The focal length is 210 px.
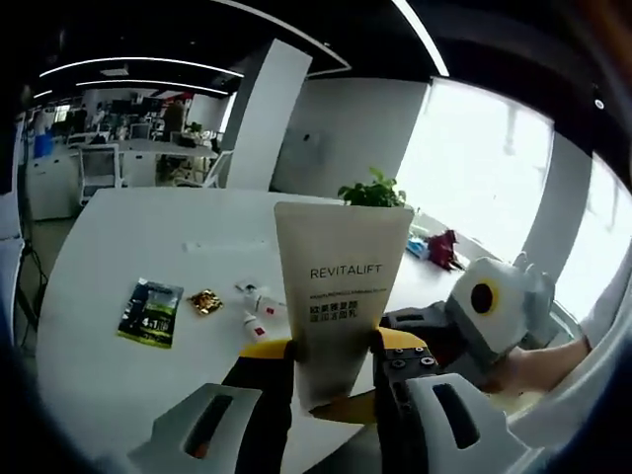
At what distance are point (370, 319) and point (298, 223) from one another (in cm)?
5.8

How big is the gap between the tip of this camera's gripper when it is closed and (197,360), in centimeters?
28.6

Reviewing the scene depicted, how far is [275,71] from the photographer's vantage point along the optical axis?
84.94 inches

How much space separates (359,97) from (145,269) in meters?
3.33

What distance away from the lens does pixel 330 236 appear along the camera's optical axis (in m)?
0.08

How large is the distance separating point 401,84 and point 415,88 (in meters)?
0.22

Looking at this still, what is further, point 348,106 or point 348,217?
point 348,106

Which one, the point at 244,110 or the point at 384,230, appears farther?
the point at 244,110

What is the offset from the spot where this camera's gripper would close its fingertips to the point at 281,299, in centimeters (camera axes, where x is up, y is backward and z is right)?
(-10.0, -35.5, -8.9)

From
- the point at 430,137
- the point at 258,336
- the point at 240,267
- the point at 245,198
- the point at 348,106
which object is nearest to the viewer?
the point at 258,336

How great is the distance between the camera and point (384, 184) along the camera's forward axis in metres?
1.08

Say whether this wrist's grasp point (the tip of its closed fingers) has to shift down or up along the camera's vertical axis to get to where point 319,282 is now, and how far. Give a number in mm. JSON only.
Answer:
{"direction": "up", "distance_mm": 32}

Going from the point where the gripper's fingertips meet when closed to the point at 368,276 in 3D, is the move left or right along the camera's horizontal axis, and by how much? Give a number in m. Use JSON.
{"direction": "right", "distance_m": 0.023}

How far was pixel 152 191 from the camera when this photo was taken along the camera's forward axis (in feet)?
2.46

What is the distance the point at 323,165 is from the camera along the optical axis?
3.17 m

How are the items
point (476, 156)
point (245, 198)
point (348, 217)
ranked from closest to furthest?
1. point (348, 217)
2. point (245, 198)
3. point (476, 156)

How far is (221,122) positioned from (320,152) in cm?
386.6

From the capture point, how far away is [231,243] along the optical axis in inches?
24.46

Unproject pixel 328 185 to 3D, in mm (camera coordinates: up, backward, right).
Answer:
(792, -3137, 124)

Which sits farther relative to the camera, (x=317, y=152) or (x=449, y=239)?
(x=317, y=152)

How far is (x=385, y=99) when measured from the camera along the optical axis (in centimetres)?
238.0

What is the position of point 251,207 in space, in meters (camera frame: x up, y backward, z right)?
(0.139, -0.960, -0.330)

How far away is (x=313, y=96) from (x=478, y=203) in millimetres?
3231

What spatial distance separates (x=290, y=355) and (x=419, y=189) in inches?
103.22

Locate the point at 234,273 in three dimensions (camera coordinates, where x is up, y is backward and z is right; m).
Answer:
(-0.093, -0.502, -0.220)

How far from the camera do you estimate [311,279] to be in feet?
0.27

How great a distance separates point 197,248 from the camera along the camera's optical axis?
0.53 m
